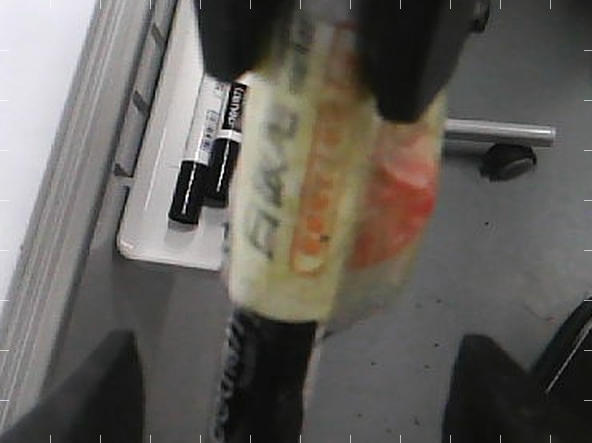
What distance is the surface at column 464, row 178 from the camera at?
around 111.8 centimeters

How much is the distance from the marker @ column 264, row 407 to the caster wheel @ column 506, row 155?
around 102.8 centimeters

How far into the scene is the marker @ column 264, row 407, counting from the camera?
around 11.3 centimeters

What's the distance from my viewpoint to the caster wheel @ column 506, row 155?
around 109.1 centimeters

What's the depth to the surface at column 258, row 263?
around 10.4 centimeters

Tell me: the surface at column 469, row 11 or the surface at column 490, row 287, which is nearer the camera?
the surface at column 469, row 11

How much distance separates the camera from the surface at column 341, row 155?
around 9.5 centimeters

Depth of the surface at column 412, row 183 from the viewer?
around 10.7 centimeters

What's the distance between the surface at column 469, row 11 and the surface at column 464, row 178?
around 105.8 centimeters

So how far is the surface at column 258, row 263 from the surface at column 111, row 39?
around 18.5 centimeters

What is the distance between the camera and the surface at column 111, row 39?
around 26.6 centimeters

